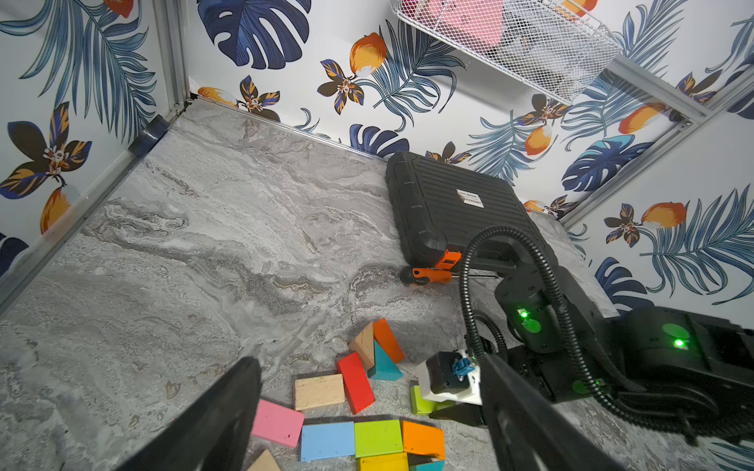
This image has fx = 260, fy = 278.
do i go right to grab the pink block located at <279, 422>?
no

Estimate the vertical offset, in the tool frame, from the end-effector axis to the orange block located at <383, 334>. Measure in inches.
down 9.1 in

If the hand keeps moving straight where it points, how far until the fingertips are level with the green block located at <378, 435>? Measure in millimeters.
approximately 110 mm

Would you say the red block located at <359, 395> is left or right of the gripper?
left

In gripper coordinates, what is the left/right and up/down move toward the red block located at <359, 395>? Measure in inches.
left 0.6 in, down 9.6 in

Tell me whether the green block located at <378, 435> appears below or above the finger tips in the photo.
below

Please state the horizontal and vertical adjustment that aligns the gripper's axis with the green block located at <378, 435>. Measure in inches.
right 0.3 in, down 10.5 in

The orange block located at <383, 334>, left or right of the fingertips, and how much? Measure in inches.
right 0.7 in

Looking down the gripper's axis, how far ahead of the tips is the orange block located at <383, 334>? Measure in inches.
approximately 8.6 in

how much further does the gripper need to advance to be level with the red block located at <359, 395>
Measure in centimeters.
approximately 14.2 cm

